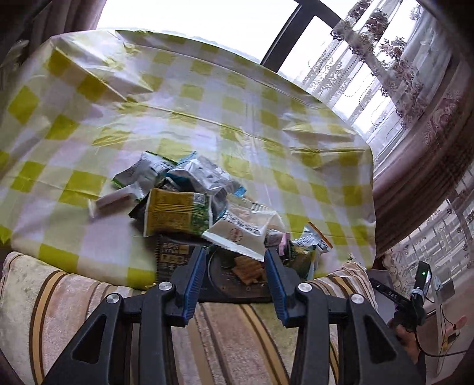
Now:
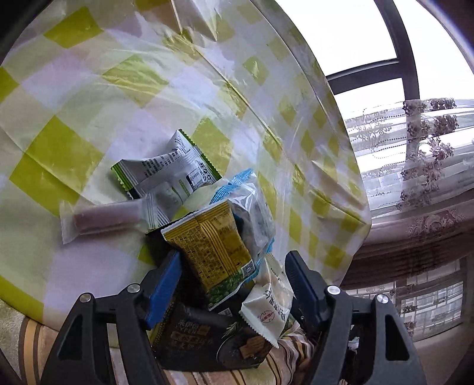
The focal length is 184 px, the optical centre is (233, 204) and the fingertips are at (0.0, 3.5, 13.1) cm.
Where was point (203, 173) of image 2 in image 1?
[164, 164]
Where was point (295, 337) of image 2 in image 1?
[333, 275]
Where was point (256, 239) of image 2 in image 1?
[208, 187]
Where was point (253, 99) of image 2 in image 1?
[199, 112]
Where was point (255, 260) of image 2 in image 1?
[211, 200]
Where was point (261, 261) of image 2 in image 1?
[225, 202]
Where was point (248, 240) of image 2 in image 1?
[201, 189]
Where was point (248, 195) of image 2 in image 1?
[187, 164]
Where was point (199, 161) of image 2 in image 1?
[160, 159]
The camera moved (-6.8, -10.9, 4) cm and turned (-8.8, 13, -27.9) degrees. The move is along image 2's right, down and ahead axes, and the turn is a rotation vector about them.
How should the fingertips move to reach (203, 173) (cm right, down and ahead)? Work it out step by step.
Match in image 1: (164, 164)
Lens distortion: too large to triangulate
Depth by eye ≈ 15.1 cm
Right of the camera = (x - centre x) · depth / focal length = (203 - 233) · 15.1 / 184 = -2.5 cm
Down from the camera = (y - centre y) · depth / focal length = (173 - 204) · 15.1 / 184 = -2.5 cm
Offset = (right, down, depth) - fingertips = (-2.5, -2.5, 15.1) - (0.0, 3.5, 13.1) = (-2.5, -6.0, 2.0) cm
Between the fingers? no
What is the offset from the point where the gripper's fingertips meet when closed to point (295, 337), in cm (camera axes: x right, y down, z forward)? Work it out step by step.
Match in image 1: (333, 275)
Lens distortion: too large to triangulate
Depth by eye ≈ 23.6 cm
Right of the camera ≈ 10.4 cm
Down from the camera ≈ 22.4 cm
Offset = (right, down, depth) - fingertips = (10.4, 22.4, 23.6) - (0.0, 3.5, 13.1) = (10.4, 18.9, 10.5) cm
Between the fingers? no
